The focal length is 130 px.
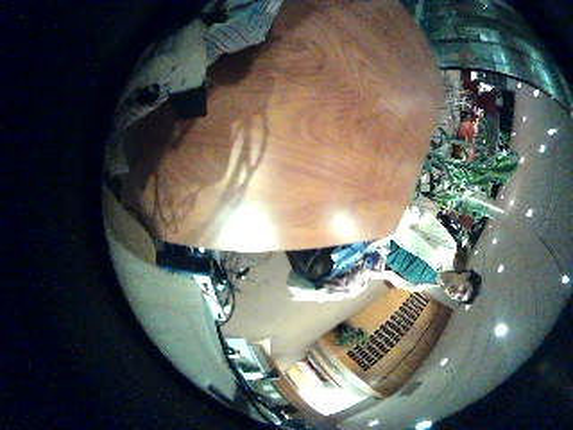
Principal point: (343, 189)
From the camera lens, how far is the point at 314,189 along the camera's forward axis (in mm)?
175

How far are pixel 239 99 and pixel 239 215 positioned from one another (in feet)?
0.395

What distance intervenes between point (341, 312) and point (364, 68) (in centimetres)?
397.0

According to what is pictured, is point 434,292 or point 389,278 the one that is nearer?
point 389,278

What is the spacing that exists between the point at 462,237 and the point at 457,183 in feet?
18.376

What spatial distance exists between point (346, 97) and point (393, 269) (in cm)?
99.8

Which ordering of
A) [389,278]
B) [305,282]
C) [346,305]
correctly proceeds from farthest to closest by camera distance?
[346,305]
[389,278]
[305,282]

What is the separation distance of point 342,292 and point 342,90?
0.661 metres

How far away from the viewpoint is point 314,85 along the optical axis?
0.416ft

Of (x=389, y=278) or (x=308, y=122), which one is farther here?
(x=389, y=278)

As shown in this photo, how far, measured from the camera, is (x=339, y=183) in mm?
198

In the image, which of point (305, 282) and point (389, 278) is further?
point (389, 278)

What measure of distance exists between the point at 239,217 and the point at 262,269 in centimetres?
126.2

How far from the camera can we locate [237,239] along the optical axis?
128 millimetres

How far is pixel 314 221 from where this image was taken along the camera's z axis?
0.192 metres

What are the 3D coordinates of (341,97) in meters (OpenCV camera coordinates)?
(-0.003, -0.118, 0.152)

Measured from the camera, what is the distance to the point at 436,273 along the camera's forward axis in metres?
0.628

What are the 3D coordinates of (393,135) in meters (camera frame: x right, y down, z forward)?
(0.095, -0.104, 0.238)

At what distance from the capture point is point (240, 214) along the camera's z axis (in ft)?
0.410

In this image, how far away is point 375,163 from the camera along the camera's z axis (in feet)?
0.764

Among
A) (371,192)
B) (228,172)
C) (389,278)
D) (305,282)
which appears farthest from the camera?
(389,278)

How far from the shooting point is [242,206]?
0.125 metres

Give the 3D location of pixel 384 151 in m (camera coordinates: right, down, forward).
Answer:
(0.075, -0.070, 0.237)
